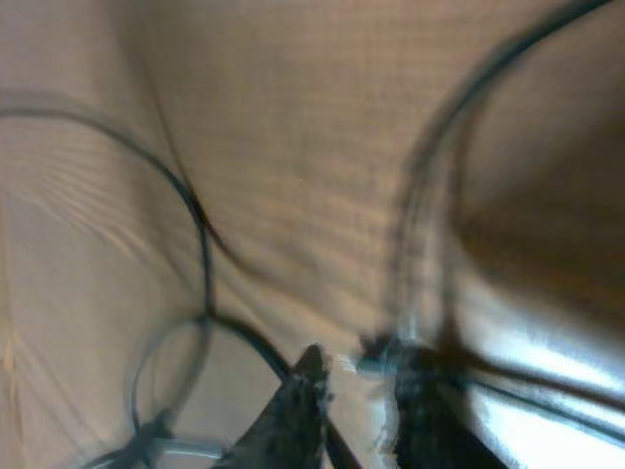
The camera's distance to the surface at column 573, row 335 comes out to 0.10 metres.
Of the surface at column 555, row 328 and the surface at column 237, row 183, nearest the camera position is the surface at column 555, row 328.
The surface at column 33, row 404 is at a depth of 0.59 metres.
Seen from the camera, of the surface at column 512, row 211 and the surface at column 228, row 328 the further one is the surface at column 228, row 328.
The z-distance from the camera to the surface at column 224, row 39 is 0.19 metres.
